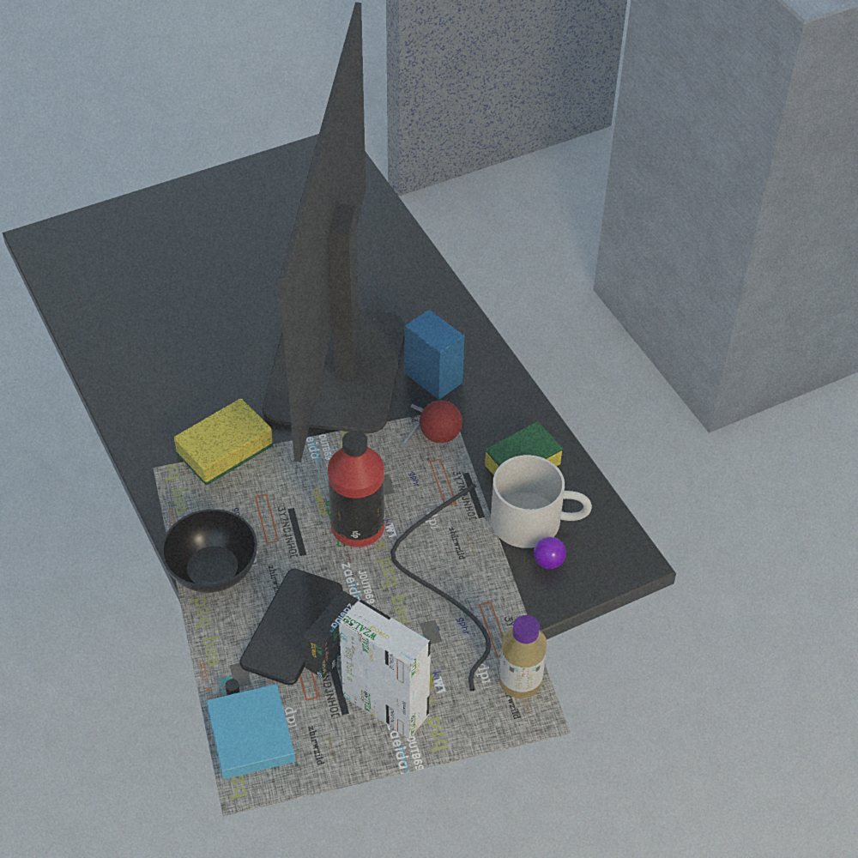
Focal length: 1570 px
- farther from camera: point (426,322) or the bottle seen at (522,658)?
- Point (426,322)
- Along the viewing direction, how far away is the mug seen at (530,501)?
- 2.03 meters
- How far does the camera sit from the box seen at (434,353)?
- 2.08 meters
- Let me know the depth of point (617,765).
- 2.77 meters
- Is point (276,710) in front of point (199,746), as seen from the camera? Write 1 for yes and 0 for no.
- 1
- Is point (337,518) set back farther from the camera than point (854,516)? Write 1 for yes and 0 for no.
- 0
- Can you tell how far point (294,573) is from the camera?
- 1.94 meters
